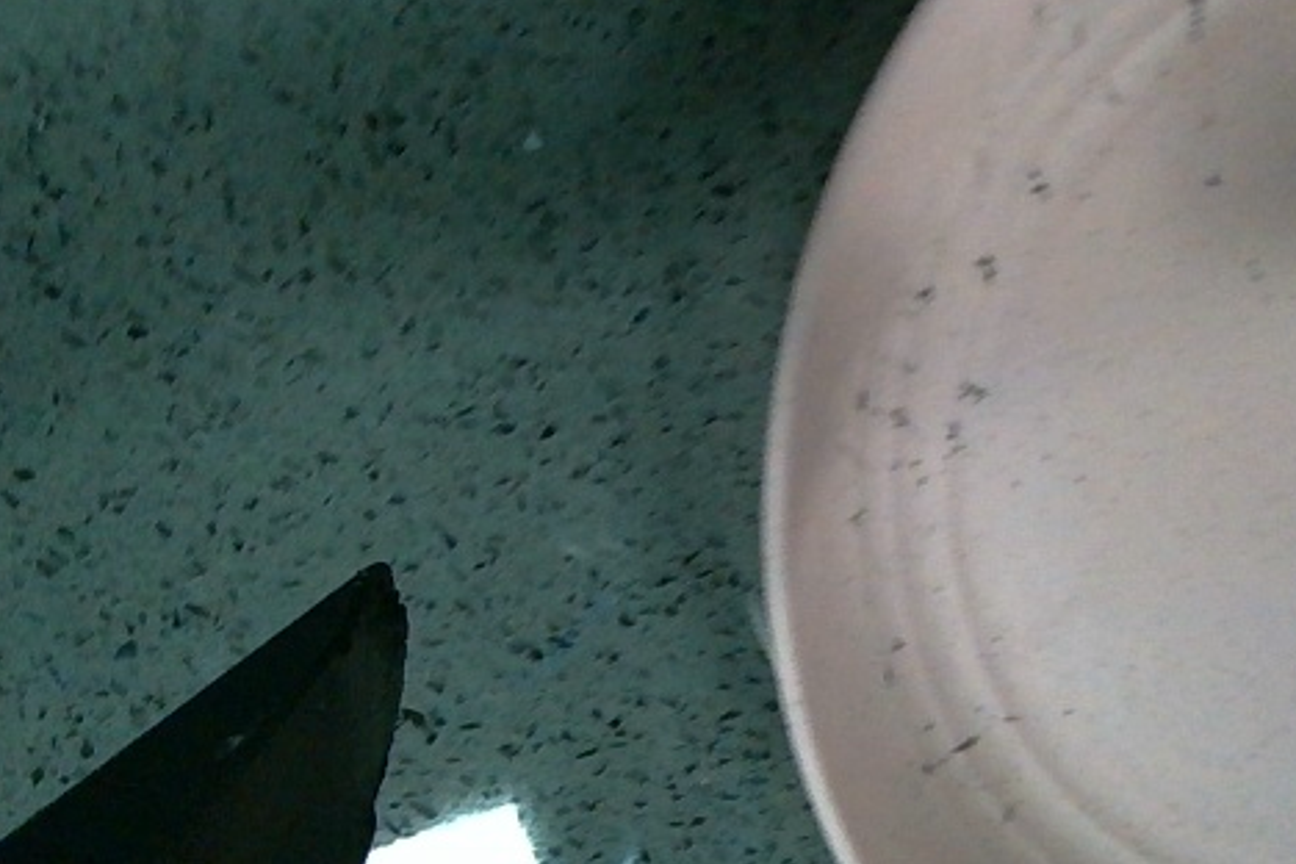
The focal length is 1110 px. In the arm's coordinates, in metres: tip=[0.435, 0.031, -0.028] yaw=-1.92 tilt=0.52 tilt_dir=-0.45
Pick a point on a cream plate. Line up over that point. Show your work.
Cream plate: at (1222, 283)
Where the gripper would land: (811, 547)
Offset right in the picture: about 0.064 m
Offset up in the picture: about 0.036 m
Picture right, in the arm's axes = (cos(yaw), sin(yaw)) = (cos(-1.92), sin(-1.92)) = (-0.342, -0.940)
Picture up, in the arm's axes = (-sin(yaw), cos(yaw)) = (0.940, -0.342)
Move = offset right * picture right + offset up * picture up = 0.064 * (-0.342, -0.940) + 0.036 * (0.940, -0.342) = (0.012, -0.072) m
Goal = tip + move = (0.435, 0.031) + (0.012, -0.072) = (0.447, -0.041) m
Distance to move = sqrt(0.012^2 + (-0.072)^2) = 0.073 m
Lined up already (within 0.02 m)? 0.073 >= 0.02, so no
